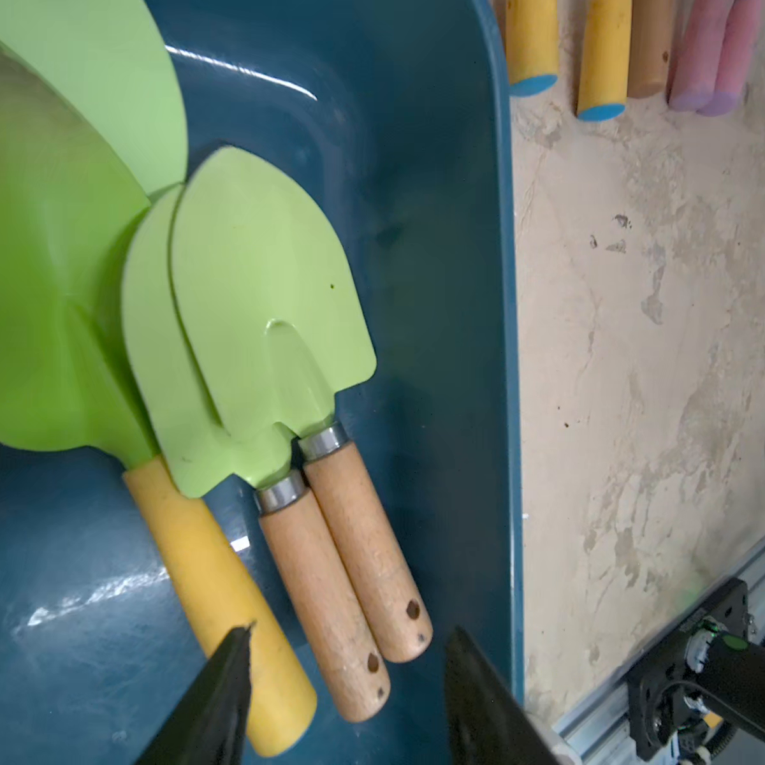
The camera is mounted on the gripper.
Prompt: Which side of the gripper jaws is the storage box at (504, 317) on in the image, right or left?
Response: right

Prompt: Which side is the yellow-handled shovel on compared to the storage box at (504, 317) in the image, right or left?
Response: left

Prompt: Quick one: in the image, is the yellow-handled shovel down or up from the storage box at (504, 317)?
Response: down

